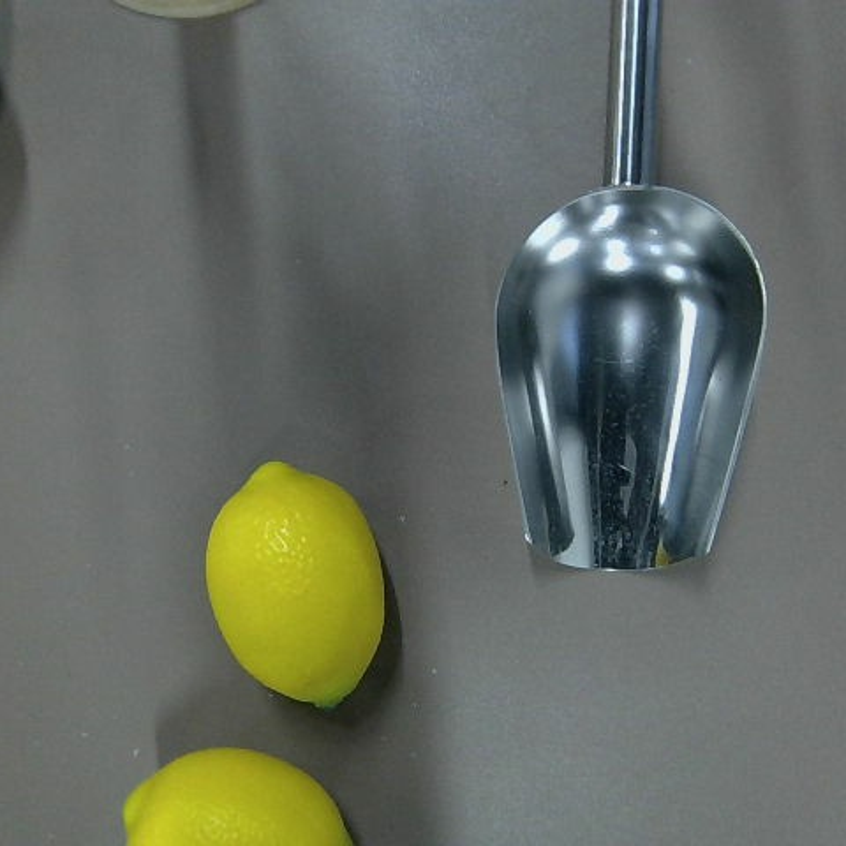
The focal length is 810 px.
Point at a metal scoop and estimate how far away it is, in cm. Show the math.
Location: (633, 378)
Edges: (501, 285), (764, 285)
Size in pixels = 764 - 501 = 263 px
Actual size: about 9.4 cm
Depth = focal length * actual size / size in pixels = 810 * 9.4 / 263 = 29.0 cm
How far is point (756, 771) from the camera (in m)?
0.33
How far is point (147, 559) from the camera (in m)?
0.36
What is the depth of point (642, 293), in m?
0.29
